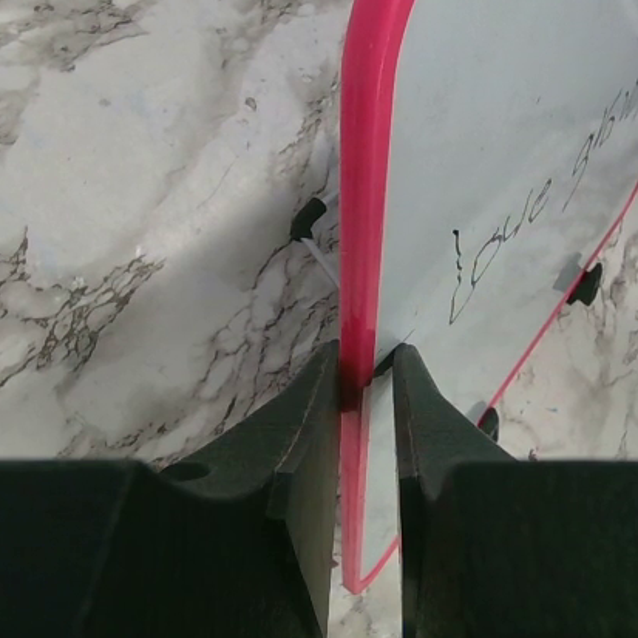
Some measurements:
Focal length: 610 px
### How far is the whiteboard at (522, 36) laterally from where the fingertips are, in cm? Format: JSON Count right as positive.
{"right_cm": 3.2}

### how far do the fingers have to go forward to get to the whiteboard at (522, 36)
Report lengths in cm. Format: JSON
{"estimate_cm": 3.1}

